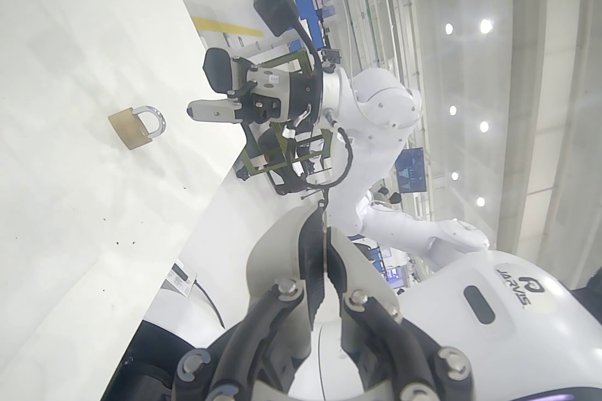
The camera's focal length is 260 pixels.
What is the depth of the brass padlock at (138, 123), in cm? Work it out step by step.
Real size: about 4.6 cm
Edge pixels: (132, 108), (146, 143)
Size in pixels = sqrt((146 - 132)^2 + (143 - 108)^2) = 38 px
Depth = focal length * real size / size in pixels = 260 * 4.6 / 38 = 31.5 cm
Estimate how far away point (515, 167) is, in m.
4.126
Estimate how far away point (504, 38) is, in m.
3.442
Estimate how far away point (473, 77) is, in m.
4.139
